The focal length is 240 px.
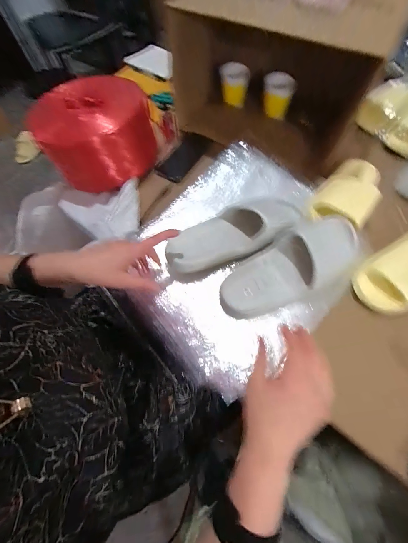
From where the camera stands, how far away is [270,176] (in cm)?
55.2

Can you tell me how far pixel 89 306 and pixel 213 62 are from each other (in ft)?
2.276

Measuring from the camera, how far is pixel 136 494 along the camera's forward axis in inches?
16.02

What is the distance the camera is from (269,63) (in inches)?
23.59

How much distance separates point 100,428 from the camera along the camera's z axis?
234 millimetres

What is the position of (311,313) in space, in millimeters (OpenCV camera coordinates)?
(189, 75, 427)

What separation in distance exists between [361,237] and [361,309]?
0.153m

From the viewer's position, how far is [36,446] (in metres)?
0.193

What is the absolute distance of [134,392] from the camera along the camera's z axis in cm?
44.9

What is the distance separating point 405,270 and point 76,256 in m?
0.559

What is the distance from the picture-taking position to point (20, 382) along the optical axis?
214 mm

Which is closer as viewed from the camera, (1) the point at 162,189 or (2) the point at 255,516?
(2) the point at 255,516

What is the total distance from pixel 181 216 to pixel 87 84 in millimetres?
382

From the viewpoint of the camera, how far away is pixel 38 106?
1.807ft

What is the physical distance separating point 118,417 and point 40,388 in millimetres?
85

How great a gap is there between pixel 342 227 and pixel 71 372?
1.603 ft

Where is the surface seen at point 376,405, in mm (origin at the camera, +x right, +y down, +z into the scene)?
(269, 210, 375)

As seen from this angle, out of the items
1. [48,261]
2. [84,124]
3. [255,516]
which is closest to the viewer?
[255,516]

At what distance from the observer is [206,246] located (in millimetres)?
446

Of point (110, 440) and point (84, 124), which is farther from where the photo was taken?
point (84, 124)

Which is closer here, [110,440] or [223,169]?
[110,440]

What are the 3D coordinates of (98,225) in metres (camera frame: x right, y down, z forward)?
(-0.228, -0.099, 0.526)

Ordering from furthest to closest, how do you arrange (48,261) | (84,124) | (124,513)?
1. (84,124)
2. (124,513)
3. (48,261)
